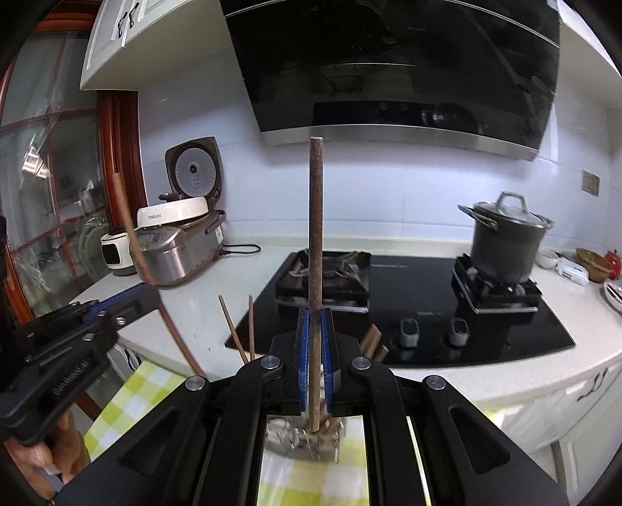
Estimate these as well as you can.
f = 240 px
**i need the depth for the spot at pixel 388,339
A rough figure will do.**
~17 in

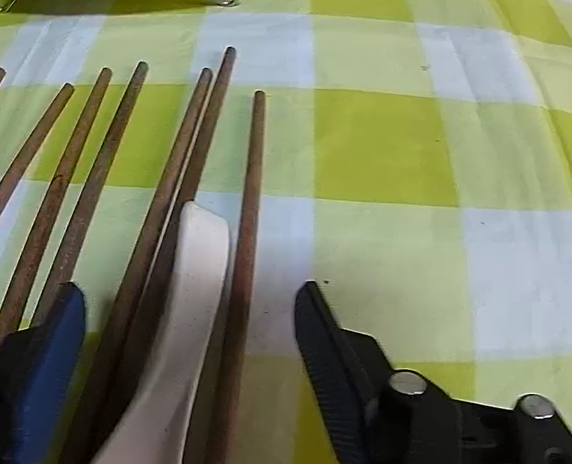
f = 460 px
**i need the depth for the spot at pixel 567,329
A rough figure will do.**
~6 in

